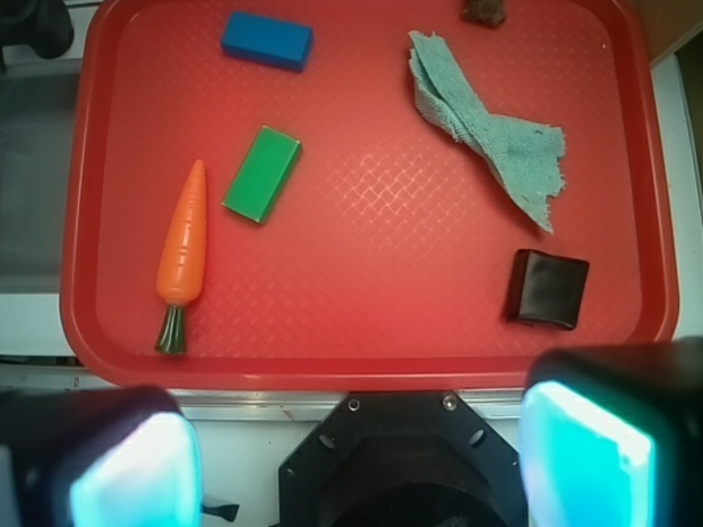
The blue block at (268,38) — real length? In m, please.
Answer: around 0.066 m
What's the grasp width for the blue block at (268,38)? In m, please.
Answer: around 0.036 m
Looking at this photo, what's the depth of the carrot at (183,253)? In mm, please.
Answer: around 291 mm
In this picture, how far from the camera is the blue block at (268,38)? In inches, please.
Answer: around 12.5 in
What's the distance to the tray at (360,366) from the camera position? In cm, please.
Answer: around 29.6 cm
